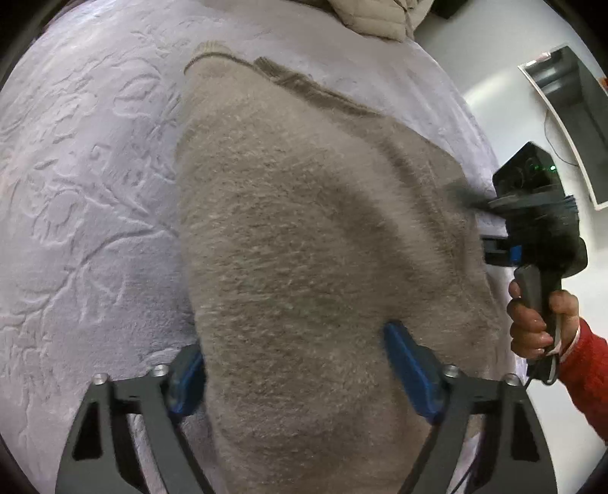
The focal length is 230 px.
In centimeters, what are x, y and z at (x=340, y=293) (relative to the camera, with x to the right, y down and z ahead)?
(1.2, 1.2, 8.3)

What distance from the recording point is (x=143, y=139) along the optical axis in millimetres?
93

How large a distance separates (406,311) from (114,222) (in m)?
0.147

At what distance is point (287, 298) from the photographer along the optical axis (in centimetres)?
7.1

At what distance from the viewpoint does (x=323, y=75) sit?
159mm

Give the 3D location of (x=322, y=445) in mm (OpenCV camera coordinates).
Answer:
(6, 66, 63)

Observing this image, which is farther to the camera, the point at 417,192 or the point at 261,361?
the point at 417,192

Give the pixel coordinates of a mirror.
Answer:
(562,113)

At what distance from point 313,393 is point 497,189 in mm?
263

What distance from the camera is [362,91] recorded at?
0.178 meters

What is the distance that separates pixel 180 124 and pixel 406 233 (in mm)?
139

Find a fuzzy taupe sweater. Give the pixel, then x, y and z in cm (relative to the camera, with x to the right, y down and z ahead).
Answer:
[304, 236], at (0.0, -0.7, 7.7)

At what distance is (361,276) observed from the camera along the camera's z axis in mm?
91

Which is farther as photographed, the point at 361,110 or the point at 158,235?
the point at 361,110

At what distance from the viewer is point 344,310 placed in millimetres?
83

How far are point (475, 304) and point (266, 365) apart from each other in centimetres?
15.2

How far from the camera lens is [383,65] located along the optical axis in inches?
8.47

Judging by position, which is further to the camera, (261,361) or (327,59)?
(327,59)

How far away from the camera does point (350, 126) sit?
5.25 inches

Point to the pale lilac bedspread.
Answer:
(83, 182)

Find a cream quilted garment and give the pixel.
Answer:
(380,19)
